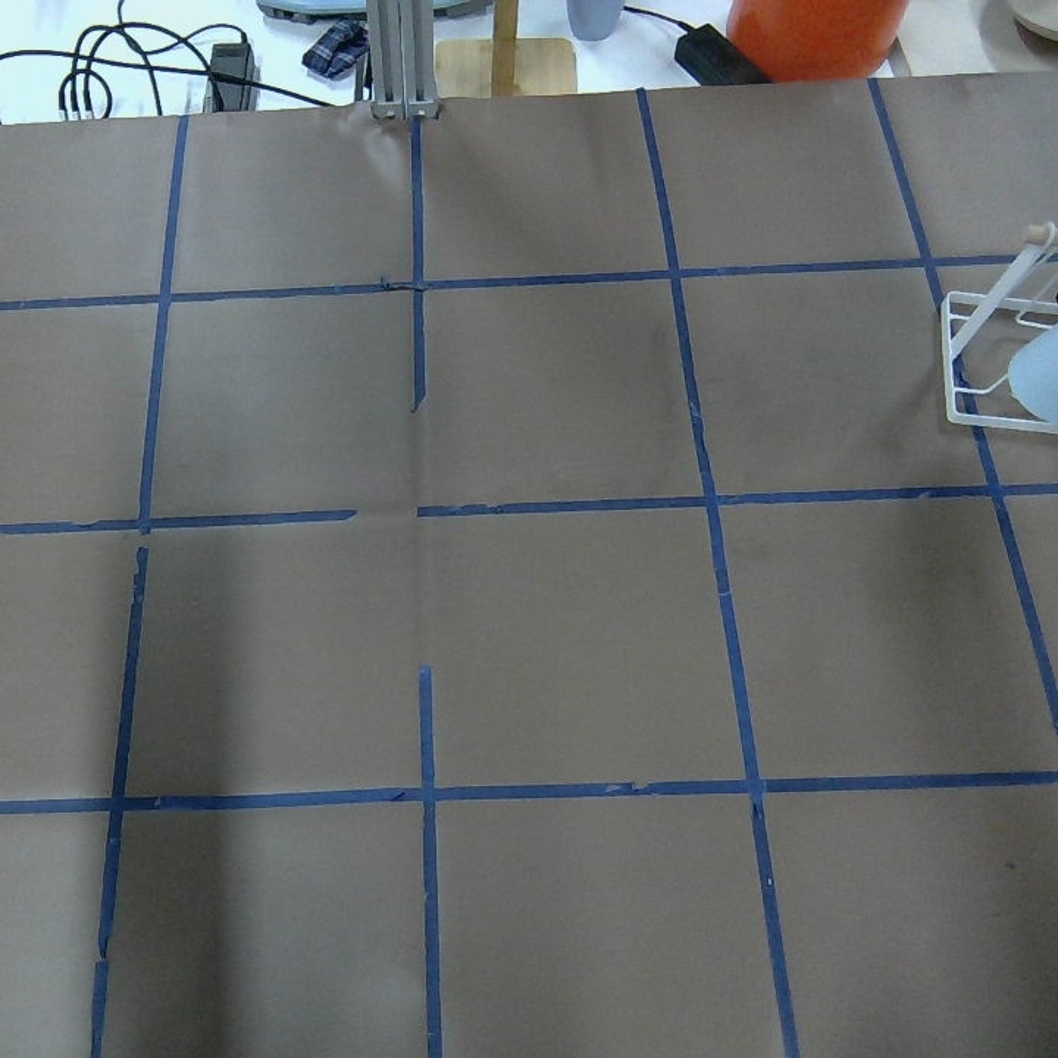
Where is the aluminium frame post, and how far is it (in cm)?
(401, 33), 97.2 cm
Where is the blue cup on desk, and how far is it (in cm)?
(589, 19), 117.8 cm
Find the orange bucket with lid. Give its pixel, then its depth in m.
(792, 41), 1.099 m
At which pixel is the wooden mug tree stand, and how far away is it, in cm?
(509, 63), 115.0 cm
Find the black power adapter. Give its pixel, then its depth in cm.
(232, 84), 117.7 cm
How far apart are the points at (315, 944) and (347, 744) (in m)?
0.146
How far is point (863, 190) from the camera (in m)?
0.996
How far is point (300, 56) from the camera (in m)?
1.216
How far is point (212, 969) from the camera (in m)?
0.744
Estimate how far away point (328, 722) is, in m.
0.810
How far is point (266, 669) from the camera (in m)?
0.833
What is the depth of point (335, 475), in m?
0.905
